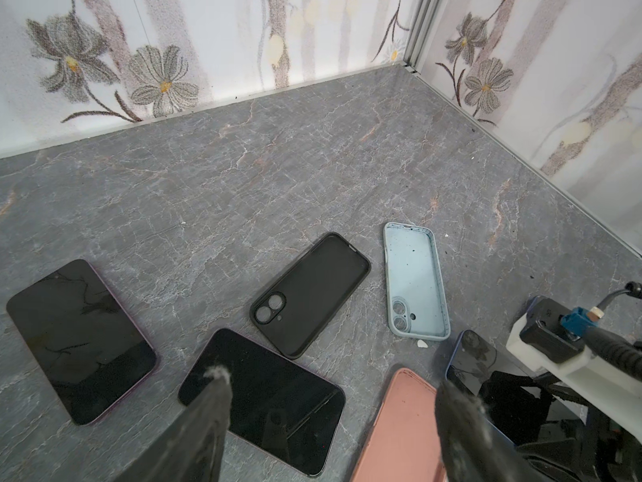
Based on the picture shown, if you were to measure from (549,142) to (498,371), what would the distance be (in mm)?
501

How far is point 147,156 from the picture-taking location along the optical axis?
0.40 meters

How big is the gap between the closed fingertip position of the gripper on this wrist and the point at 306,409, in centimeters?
19.1

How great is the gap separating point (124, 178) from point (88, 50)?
0.17 m

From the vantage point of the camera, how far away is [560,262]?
1.298 feet

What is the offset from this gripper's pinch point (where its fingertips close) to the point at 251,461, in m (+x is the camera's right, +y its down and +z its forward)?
(-0.063, 0.129, 0.144)

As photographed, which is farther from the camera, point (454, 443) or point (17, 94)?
point (17, 94)

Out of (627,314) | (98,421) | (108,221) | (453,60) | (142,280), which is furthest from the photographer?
(453,60)

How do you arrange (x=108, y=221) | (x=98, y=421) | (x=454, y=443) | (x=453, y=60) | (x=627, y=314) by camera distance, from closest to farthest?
(x=454, y=443)
(x=98, y=421)
(x=108, y=221)
(x=627, y=314)
(x=453, y=60)

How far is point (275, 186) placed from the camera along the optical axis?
40.1cm

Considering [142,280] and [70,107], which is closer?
[142,280]

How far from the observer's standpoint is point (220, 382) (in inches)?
3.57

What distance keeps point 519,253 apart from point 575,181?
11.62 inches

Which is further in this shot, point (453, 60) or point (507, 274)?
point (453, 60)

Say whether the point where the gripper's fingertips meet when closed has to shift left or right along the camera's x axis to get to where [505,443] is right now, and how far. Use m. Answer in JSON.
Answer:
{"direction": "right", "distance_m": 0.042}

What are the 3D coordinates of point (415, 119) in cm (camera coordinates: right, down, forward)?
(19.6, -23.2, 54.0)

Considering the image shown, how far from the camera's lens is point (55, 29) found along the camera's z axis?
1.138 ft

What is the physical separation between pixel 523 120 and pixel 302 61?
49.2cm

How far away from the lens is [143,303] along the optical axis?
0.29 meters

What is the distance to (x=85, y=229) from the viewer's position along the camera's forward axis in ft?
1.08

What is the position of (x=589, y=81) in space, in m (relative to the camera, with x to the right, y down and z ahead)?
(0.484, -0.269, 0.458)

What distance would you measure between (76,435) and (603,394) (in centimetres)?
40.5

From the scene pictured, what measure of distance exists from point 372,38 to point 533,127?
1.328 ft

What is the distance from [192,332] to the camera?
0.939 ft

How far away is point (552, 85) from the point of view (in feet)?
1.65

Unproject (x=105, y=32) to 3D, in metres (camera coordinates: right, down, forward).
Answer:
(-0.290, -0.262, 0.373)

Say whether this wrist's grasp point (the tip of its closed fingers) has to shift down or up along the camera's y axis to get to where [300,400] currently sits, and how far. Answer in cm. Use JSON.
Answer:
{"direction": "down", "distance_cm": 9.3}
